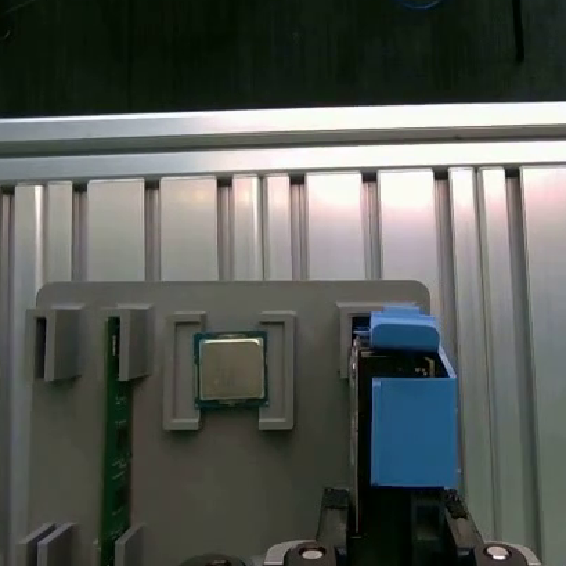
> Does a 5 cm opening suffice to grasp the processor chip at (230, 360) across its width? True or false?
True
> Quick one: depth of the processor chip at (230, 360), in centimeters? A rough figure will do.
27 cm
